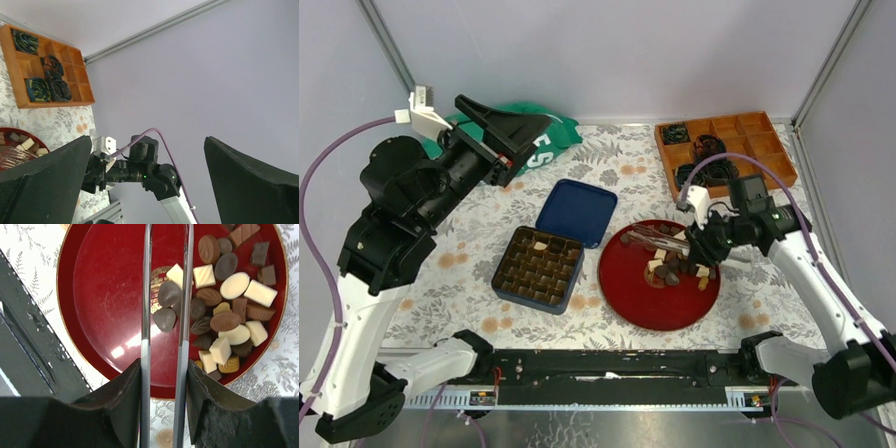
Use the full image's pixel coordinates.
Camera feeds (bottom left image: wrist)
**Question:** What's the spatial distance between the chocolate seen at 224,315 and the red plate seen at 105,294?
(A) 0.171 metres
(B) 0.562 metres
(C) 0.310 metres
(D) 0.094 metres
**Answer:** (A) 0.171 metres

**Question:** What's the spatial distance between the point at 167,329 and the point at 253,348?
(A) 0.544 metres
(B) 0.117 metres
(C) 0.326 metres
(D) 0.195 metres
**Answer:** (B) 0.117 metres

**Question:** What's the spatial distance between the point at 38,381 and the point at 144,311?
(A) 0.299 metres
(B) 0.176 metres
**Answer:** (A) 0.299 metres

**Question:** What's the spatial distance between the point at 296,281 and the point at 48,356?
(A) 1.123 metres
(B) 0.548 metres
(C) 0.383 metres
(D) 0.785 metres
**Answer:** (C) 0.383 metres

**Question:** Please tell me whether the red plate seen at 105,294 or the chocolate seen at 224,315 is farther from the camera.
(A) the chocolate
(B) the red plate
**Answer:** (B) the red plate

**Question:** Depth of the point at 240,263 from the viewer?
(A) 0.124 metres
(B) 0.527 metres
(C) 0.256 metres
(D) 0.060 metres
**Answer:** (C) 0.256 metres

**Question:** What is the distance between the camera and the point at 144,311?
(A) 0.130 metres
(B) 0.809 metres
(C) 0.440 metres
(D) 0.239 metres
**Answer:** (A) 0.130 metres

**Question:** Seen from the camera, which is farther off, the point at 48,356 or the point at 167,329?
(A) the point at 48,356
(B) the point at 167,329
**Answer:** (A) the point at 48,356

